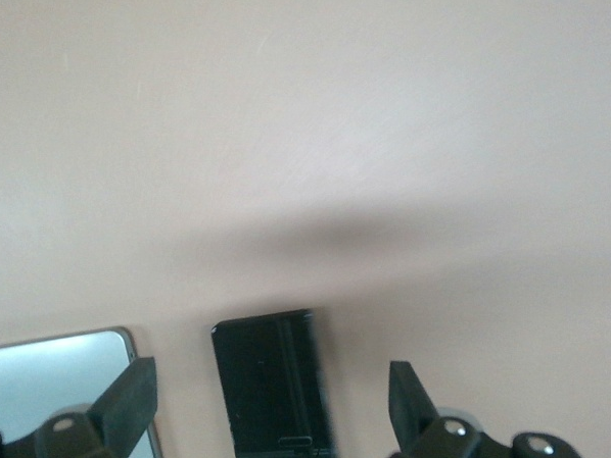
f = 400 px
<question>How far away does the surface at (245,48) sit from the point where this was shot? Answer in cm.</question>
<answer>around 26 centimeters</answer>
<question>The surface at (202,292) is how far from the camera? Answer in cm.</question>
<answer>around 28 centimeters</answer>
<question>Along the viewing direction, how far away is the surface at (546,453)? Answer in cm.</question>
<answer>around 9 centimeters</answer>
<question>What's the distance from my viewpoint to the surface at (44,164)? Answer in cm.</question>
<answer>around 29 centimeters</answer>
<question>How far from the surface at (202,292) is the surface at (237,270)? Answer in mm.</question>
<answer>around 30 millimeters</answer>
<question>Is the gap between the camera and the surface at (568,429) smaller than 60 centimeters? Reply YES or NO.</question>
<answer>YES</answer>
